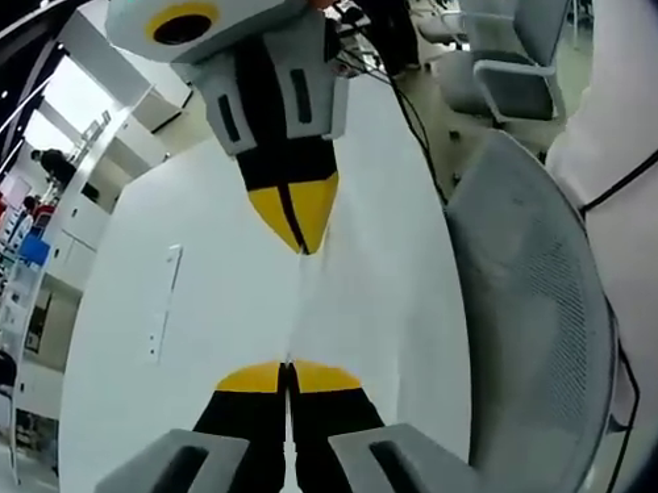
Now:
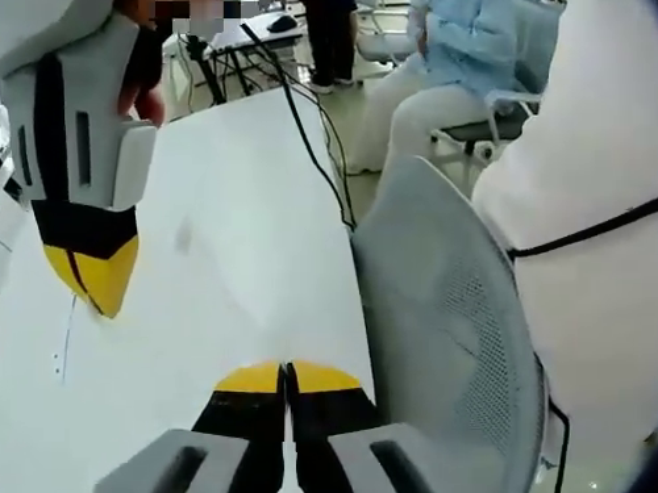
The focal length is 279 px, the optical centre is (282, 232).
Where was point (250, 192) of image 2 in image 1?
[347, 174]
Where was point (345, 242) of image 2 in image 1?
[440, 214]
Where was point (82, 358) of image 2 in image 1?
[181, 338]
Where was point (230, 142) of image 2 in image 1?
hidden
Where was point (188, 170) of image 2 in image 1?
hidden
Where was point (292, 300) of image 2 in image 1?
[395, 270]
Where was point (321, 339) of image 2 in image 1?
[422, 306]
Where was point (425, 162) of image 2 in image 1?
[506, 136]
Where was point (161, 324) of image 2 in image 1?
[267, 299]
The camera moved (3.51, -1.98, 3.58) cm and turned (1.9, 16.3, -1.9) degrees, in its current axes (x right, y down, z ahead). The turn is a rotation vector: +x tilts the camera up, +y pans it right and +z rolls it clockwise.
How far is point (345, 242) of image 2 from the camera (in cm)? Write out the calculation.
In image 1: (440, 214)
Lens distortion: too large to triangulate
Estimated depth ≈ 39.4 cm
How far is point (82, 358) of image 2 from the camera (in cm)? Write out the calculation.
In image 1: (181, 338)
Lens distortion: too large to triangulate
Estimated depth ≈ 38.8 cm
